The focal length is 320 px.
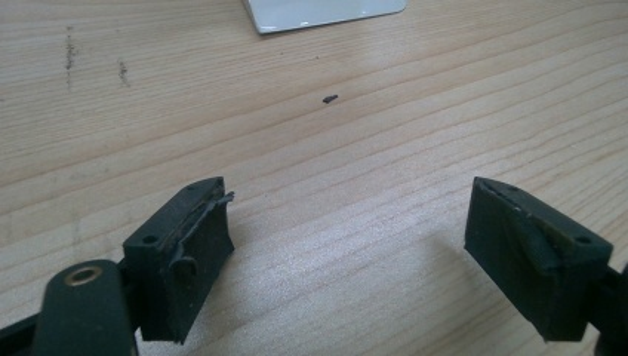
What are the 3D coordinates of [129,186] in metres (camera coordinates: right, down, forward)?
(-0.066, 0.003, 0.114)

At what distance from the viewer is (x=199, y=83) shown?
0.139 meters

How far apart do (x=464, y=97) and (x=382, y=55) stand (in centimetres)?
4.2

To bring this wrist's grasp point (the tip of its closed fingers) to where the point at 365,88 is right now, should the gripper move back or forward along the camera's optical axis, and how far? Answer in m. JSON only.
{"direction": "forward", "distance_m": 0.029}

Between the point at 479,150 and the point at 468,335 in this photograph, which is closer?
the point at 468,335

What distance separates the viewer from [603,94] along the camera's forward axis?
0.150 m

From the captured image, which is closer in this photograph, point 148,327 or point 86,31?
point 148,327

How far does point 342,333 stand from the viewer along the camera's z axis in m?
0.095

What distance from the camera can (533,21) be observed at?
175 millimetres

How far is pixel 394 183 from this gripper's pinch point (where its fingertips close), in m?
0.022

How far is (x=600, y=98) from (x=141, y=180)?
0.202m

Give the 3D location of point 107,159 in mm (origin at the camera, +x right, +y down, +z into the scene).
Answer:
(-76, -7, 118)

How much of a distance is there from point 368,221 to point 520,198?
48 mm

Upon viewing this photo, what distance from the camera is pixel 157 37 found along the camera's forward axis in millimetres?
151

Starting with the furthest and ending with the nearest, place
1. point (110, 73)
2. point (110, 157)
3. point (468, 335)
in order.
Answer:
point (110, 73)
point (110, 157)
point (468, 335)

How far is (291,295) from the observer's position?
99 mm

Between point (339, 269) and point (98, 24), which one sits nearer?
point (339, 269)

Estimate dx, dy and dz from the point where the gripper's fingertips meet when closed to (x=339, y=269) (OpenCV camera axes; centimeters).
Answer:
(-0.1, 2.2, -1.0)

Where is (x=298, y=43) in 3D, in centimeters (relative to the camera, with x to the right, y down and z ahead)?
(-0.8, -6.5, 15.5)

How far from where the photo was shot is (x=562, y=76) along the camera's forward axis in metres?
0.154

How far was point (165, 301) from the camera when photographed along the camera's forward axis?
0.064m

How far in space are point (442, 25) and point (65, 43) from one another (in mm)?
183

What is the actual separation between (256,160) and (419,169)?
6.2cm

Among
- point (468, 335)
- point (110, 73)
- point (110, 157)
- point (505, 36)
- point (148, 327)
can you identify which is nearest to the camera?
point (148, 327)

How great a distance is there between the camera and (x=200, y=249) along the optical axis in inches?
2.96

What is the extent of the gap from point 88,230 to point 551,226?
13.0cm

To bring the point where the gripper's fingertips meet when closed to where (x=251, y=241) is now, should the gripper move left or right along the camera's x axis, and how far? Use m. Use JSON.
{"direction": "left", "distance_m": 0.031}
